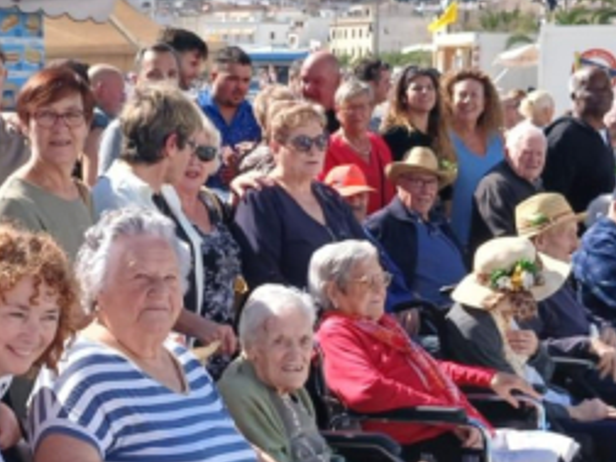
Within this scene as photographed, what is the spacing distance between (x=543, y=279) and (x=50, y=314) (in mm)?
2792

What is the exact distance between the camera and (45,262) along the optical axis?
284cm

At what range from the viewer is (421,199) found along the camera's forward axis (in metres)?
5.59

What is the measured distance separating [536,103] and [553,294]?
152 inches

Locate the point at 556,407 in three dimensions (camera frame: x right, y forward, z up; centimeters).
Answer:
(85, 492, -61)

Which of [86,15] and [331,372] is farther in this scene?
[86,15]

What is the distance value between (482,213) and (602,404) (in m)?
1.53

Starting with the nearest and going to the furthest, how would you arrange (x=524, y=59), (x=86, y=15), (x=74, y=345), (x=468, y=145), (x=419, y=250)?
(x=74, y=345)
(x=419, y=250)
(x=468, y=145)
(x=86, y=15)
(x=524, y=59)

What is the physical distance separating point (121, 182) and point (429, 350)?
1.50 metres

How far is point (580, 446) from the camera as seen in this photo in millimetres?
4672

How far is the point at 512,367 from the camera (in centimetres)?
498

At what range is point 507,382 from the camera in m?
4.72

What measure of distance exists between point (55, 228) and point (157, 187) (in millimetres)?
501

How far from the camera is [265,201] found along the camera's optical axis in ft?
15.5

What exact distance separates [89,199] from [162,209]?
9.6 inches

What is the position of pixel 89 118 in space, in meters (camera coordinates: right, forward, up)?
(-0.63, 3.94, 0.32)

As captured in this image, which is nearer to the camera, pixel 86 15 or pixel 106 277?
pixel 106 277

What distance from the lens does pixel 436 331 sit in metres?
5.15

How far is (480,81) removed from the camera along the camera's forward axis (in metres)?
6.89

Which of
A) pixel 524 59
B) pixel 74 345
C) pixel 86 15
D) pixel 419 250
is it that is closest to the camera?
pixel 74 345

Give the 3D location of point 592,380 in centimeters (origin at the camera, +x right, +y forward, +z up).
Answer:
(106, 533, -56)

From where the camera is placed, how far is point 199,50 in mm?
7078

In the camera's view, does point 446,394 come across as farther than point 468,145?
No
